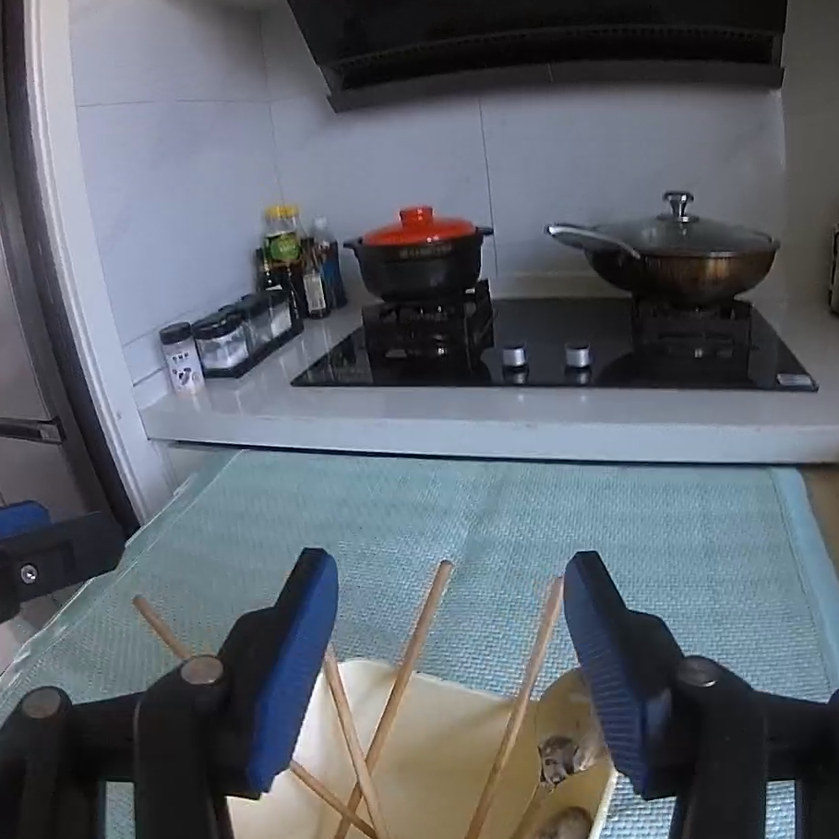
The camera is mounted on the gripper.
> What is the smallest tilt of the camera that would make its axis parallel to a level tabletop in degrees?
27°.
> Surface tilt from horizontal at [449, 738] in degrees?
61°.
